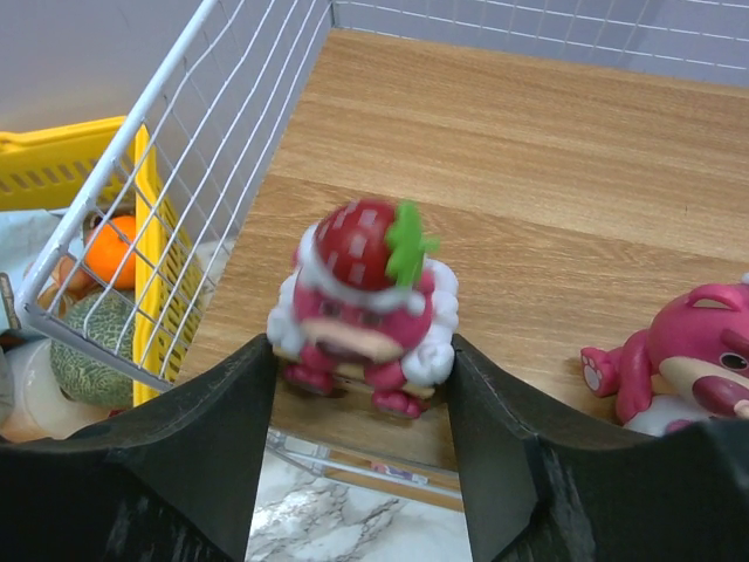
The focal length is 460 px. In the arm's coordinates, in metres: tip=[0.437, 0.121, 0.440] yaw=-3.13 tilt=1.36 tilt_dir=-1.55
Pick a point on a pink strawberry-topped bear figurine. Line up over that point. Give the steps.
Pink strawberry-topped bear figurine: at (365, 301)
Spot straight below the gripper: (358, 344)
Gap right in the picture ≈ 0.005 m
Gap up in the picture ≈ -0.004 m
Picture right, in the arm's axes = (cos(yaw), sin(yaw)) = (cos(-3.13), sin(-3.13)) = (-1.000, -0.012)
Picture up, in the arm's axes = (-sin(yaw), cos(yaw)) = (0.012, -1.000)
Move = gap right × picture right + gap up × picture up = 0.005 × (-1.000, -0.012) + (-0.004) × (0.012, -1.000) = (-0.005, 0.004) m
Goal = tip + move = (0.437, 0.121) + (-0.005, 0.004) = (0.432, 0.125) m
Length of the move = √((-0.005)² + 0.004²) = 0.006 m
Lined up before the move (within 0.02 m)? 0.006 < 0.02, so yes
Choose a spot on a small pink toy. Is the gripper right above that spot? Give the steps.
Small pink toy: at (695, 340)
Spot straight below the gripper: (358, 344)
Gap right in the picture ≈ 0.083 m
Gap up in the picture ≈ -0.015 m
Picture right, in the arm's axes = (cos(yaw), sin(yaw)) = (cos(-3.13), sin(-3.13)) = (-1.000, -0.012)
Picture up, in the arm's axes = (-sin(yaw), cos(yaw)) = (0.012, -1.000)
Move = gap right × picture right + gap up × picture up = 0.083 × (-1.000, -0.012) + (-0.015) × (0.012, -1.000) = (-0.083, 0.014) m
Goal = tip + move = (0.437, 0.121) + (-0.083, 0.014) = (0.354, 0.135) m
Length of the move = √((-0.083)² + 0.014²) = 0.084 m
Lined up (within 0.02 m)? 0.084 ≥ 0.02, so no
